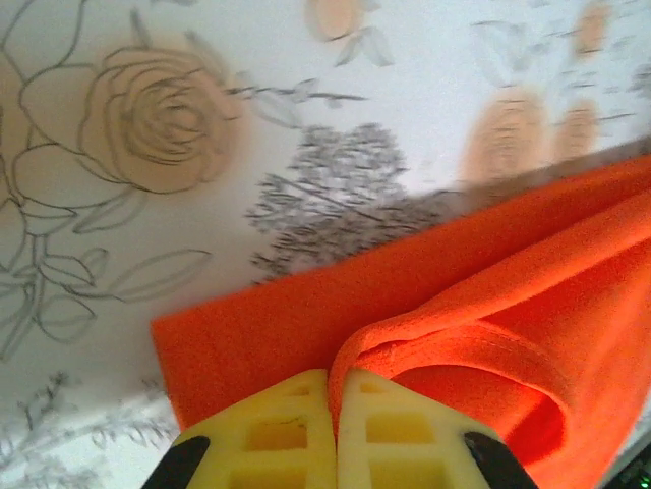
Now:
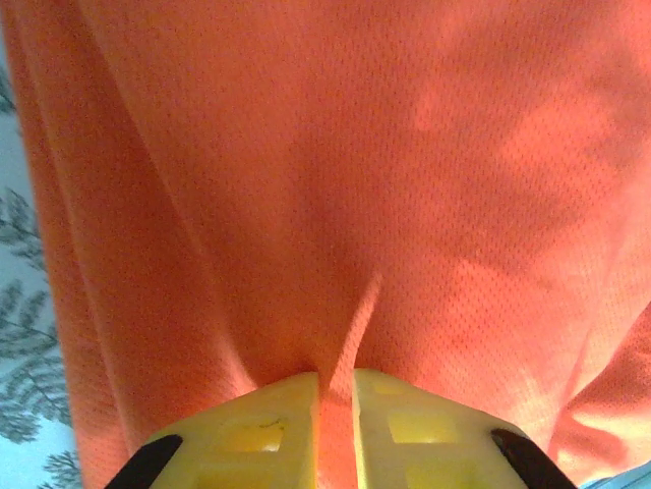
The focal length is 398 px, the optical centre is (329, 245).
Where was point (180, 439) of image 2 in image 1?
on the gripper
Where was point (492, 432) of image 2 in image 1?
on the gripper
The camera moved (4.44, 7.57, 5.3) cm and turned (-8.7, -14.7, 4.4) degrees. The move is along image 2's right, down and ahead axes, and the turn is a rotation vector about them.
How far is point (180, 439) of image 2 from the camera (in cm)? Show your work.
In image 1: it moves with the camera, so can't triangulate
Estimated depth ≈ 6.3 cm
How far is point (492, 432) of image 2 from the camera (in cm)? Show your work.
In image 1: it moves with the camera, so can't triangulate
Estimated depth ≈ 6.2 cm
